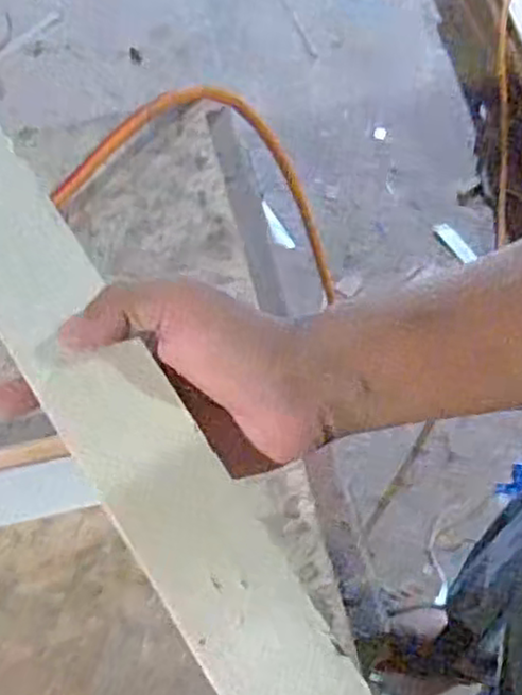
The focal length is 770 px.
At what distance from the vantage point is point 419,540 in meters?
1.443

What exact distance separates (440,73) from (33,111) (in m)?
1.061

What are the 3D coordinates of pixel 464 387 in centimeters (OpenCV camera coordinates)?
(10.0, 2.0, 37.4)

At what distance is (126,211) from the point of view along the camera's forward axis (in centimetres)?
73.0

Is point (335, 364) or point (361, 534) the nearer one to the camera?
point (335, 364)

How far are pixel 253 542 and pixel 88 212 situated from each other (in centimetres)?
45.6

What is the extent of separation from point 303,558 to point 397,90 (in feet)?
5.881

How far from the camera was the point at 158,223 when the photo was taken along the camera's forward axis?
2.364ft

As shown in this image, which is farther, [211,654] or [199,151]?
[199,151]

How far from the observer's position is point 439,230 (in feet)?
6.117

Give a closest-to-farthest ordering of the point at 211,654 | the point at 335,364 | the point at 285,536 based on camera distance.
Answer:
the point at 211,654
the point at 335,364
the point at 285,536

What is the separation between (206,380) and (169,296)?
4.3cm

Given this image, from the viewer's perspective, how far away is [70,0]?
2.239 m

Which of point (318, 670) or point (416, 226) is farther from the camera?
point (416, 226)

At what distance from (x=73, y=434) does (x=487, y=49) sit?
2.066 meters

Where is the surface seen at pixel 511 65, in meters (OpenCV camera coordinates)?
(0.621, -0.687, 1.960)

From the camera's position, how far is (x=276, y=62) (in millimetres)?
2173

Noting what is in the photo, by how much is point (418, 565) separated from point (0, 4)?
182.5 centimetres

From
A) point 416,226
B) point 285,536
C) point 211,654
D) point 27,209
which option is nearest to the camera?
point 211,654

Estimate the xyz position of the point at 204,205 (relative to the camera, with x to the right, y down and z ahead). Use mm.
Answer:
(-52, -129, 742)

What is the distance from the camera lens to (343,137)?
6.555ft

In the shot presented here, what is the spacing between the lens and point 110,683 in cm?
50.1

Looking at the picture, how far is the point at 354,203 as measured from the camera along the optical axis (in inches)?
73.91
